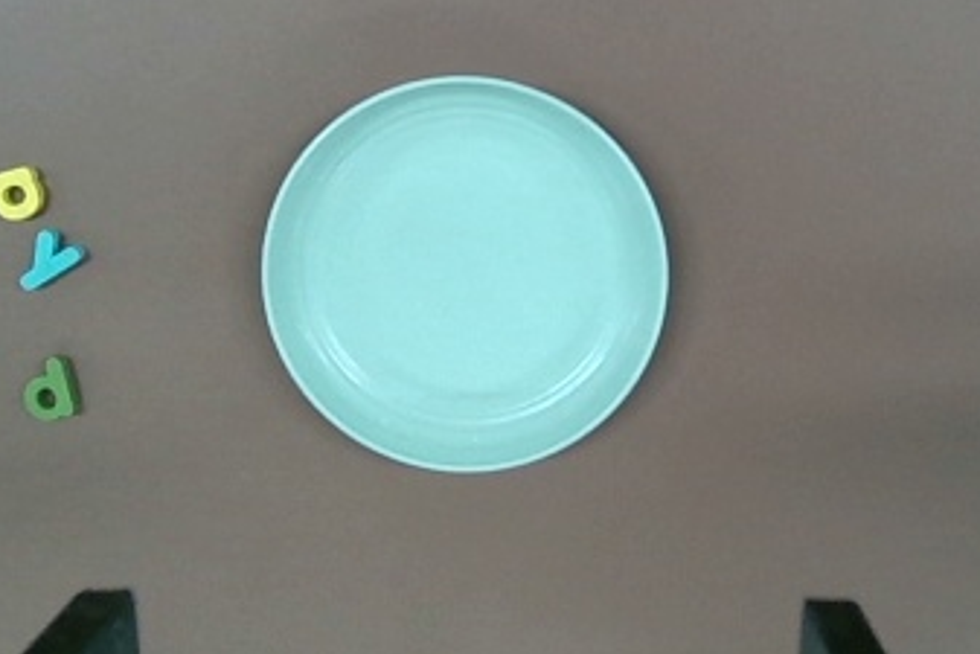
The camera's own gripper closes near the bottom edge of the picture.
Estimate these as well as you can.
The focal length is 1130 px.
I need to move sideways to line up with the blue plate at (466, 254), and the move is 0.029 m left.
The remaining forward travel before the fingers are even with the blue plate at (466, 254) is 0.407 m.
